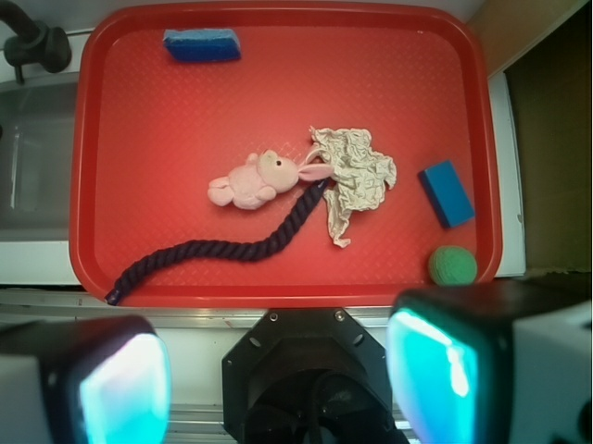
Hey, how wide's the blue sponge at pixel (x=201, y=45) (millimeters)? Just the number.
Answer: 30
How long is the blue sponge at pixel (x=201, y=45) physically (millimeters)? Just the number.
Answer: 70
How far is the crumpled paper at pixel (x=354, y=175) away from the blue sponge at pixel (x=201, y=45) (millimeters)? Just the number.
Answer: 188
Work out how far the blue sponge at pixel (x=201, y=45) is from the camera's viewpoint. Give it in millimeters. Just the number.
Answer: 281
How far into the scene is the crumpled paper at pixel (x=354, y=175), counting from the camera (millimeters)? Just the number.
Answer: 266
